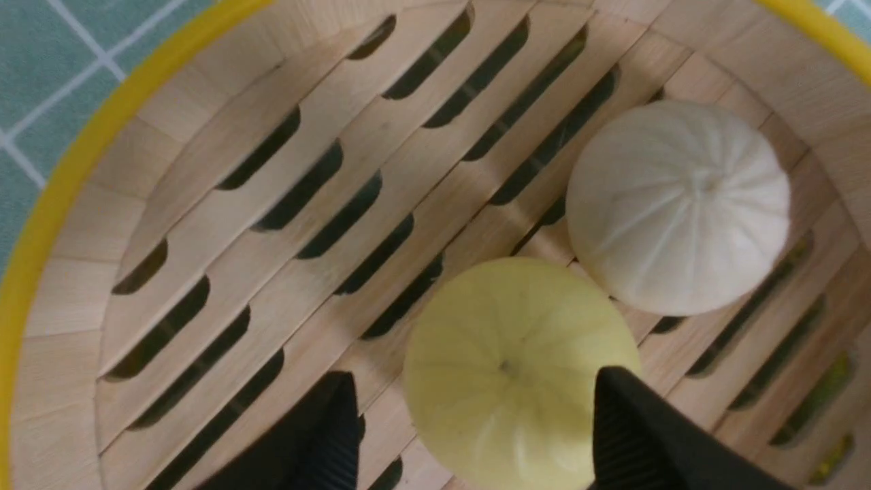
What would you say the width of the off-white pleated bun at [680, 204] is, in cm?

roughly 5.1 cm

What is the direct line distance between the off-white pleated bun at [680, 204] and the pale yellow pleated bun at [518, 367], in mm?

roughly 51 mm

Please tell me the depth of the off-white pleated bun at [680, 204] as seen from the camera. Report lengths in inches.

roughly 5.4 in

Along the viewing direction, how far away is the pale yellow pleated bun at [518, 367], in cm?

roughly 13.3 cm

